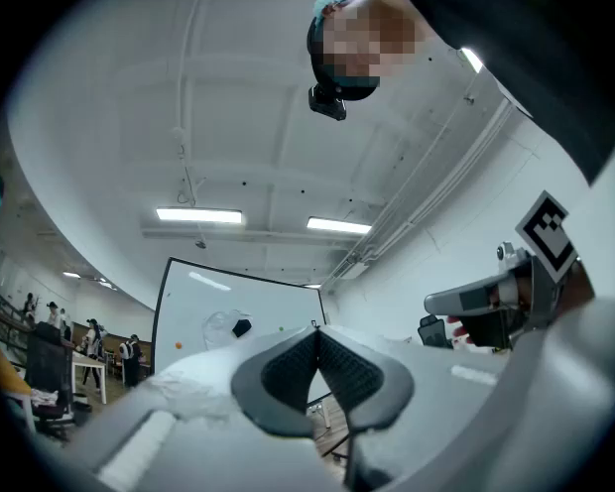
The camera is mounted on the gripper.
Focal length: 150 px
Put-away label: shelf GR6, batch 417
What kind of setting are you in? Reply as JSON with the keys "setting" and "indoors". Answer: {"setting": "large workspace with white walls and ceiling", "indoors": true}
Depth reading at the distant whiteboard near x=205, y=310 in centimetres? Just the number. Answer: 69
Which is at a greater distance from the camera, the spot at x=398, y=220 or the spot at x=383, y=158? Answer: spot at x=398, y=220
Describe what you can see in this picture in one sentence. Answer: A fisheye view past gripper jaws shows a large white room with a whiteboard, a second gripper bearing a black-and-white marker on the right, a person with a blurred face leaning in overhead, and several people in the background on the left.
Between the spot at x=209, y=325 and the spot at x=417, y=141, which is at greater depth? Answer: spot at x=417, y=141
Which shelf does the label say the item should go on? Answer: The item should go on shelf GR6.
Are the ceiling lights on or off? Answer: They are on.
